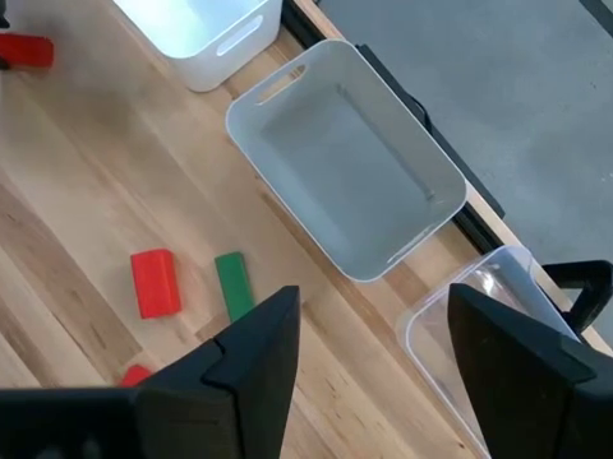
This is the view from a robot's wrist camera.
So how long's the orange-red block at column 151, row 263, in m? Round it. Tell me briefly. Probably 0.06 metres.
What's the camera depth reading for the green block at column 236, row 291, in m? Round it. Tell me briefly. 0.40 metres or so.
